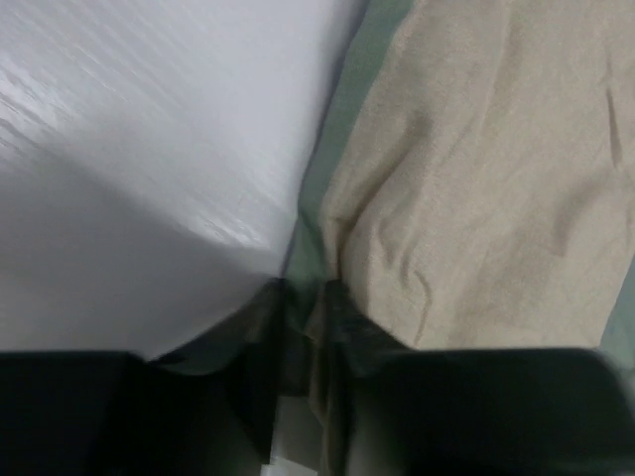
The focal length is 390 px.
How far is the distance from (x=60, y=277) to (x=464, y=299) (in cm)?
18.8

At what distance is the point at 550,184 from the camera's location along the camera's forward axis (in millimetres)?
240

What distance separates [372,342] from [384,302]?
0.087 metres

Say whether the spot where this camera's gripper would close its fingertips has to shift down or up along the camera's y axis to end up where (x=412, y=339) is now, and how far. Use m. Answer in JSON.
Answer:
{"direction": "down", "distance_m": 0.031}

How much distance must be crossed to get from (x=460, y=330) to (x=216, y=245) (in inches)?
5.91

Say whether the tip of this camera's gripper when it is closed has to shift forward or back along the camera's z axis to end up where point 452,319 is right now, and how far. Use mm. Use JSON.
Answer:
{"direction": "forward", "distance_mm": 62}

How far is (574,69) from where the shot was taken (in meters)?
0.224

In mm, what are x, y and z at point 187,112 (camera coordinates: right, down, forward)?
(-42, -42, 123)

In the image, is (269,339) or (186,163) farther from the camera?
(186,163)

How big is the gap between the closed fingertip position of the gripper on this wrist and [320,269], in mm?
10

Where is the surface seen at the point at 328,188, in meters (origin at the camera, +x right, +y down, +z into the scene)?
(0.003, -0.021, 0.149)

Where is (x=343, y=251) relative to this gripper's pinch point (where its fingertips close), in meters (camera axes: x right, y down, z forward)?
(0.015, -0.013, 0.011)

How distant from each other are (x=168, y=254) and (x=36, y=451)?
0.100 metres

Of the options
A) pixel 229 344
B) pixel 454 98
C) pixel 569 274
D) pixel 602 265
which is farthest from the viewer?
pixel 602 265

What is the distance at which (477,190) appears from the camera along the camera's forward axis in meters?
0.201

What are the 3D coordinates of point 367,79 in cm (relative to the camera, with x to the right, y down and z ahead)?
(1.8, -6.3, 14.9)

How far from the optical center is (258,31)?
132mm

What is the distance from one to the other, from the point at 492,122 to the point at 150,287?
17.7 cm

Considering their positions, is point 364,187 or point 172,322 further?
point 364,187

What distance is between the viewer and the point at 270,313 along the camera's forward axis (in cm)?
10.7

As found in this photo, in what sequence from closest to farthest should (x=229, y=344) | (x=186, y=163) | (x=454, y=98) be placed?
(x=229, y=344)
(x=186, y=163)
(x=454, y=98)

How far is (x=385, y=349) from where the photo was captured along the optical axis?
8.0 centimetres

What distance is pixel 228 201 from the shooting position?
0.133 meters

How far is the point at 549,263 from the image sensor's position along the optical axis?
0.821 ft

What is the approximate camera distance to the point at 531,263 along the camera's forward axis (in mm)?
243

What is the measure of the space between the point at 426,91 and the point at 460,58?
0.026 m

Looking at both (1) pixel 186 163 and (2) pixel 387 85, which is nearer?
(1) pixel 186 163
